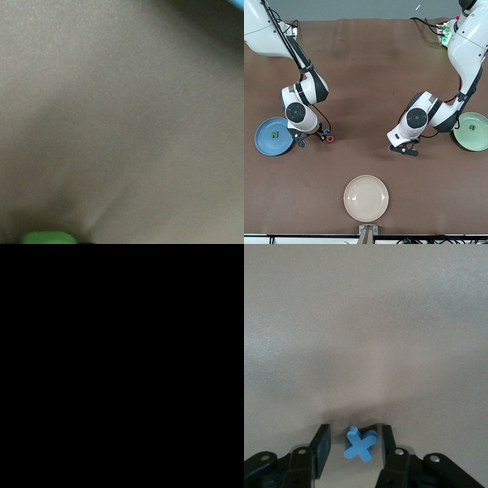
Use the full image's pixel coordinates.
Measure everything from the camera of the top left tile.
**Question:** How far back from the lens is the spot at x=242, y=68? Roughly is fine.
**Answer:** 6 inches

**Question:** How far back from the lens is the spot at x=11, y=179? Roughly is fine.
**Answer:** 6 inches

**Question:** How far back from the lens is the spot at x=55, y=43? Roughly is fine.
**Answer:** 5 inches

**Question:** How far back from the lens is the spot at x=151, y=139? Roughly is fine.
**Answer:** 6 inches

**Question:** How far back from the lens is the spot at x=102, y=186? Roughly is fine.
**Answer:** 6 inches

